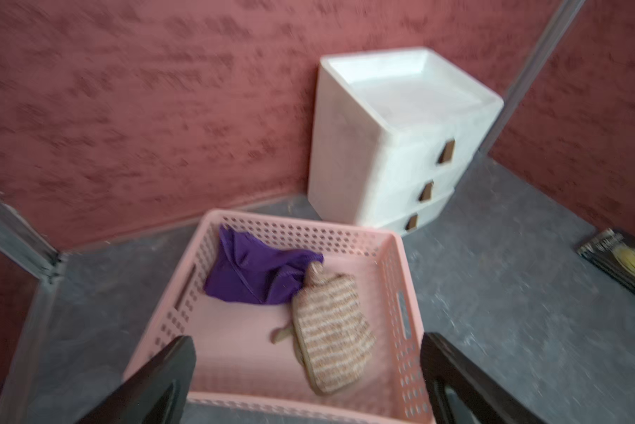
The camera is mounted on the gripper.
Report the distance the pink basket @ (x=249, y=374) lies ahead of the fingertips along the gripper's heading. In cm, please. 13.3 centimetres
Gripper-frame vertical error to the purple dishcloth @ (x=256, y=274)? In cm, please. Down by 18.0 centimetres
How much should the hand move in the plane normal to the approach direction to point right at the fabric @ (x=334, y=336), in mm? Right by 37 millimetres; down by 209 millimetres
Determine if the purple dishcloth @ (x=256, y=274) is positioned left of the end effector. Yep
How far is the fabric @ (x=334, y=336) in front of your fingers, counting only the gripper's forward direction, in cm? 15.9 centimetres
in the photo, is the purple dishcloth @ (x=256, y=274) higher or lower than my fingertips Higher
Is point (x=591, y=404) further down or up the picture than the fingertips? Down
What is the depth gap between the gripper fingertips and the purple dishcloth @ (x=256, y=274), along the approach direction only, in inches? 9.6 inches
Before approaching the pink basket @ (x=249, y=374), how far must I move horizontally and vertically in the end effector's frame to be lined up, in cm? Left by 8.0 centimetres; down by 24.8 centimetres
